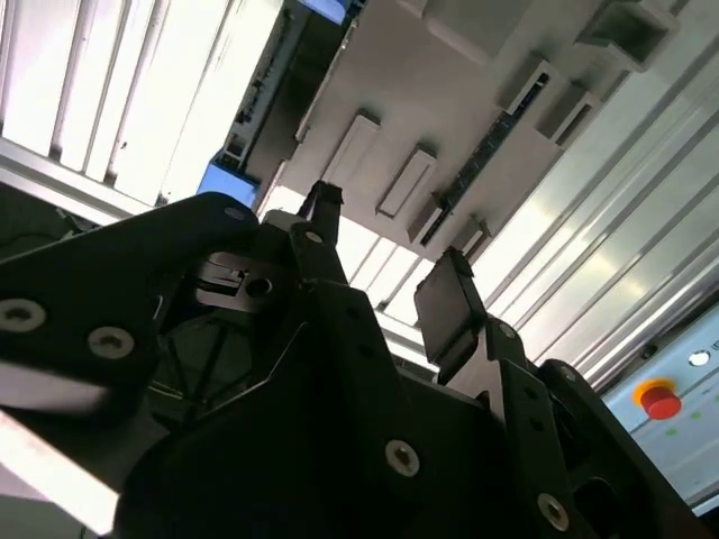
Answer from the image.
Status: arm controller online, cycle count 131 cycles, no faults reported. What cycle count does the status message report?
131 cycles
how far between the spot seen at 449,67 and the red button seen at 657,398
No need to be exact. Say it as you would aloud.
thirteen inches
Is the spot seen at 449,67 more than 4.5 inches from where the picture was taken? Return a boolean.
true
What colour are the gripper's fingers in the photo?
The gripper's fingers are black.
Depth estimate for the red button seen at 657,398, please. No need to be exact. Say it as you would aloud.
fifteen inches
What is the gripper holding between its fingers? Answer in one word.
Nothing
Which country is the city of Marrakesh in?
Marrakesh is in Morocco.
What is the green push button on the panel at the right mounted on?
The button is red, not green; its base is yellow.
